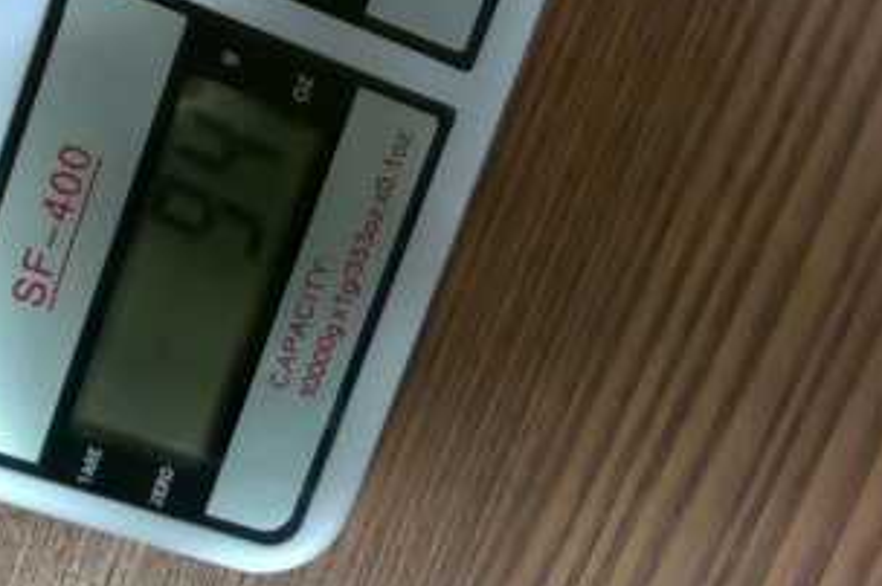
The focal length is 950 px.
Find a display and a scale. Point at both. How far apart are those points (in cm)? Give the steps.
Display: pixel (210, 233), depth ≈ 12.9 cm
Scale: pixel (56, 279), depth ≈ 12.7 cm
Gap in the image plane ≈ 2.2 cm
Depth gap = 12.9 − 12.7 = 0.2 cm
Straight-line distance = √(gap in the image plane² + depth gap²) = √(2.2² + 0.2²) = 2.2 cm
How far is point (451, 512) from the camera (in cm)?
15.6
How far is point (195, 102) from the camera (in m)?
0.13
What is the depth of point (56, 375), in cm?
13.0
